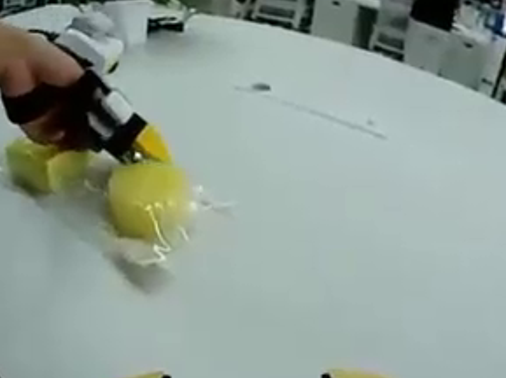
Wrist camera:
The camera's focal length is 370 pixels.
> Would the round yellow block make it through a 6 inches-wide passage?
yes
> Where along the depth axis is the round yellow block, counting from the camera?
Close to 13 inches.
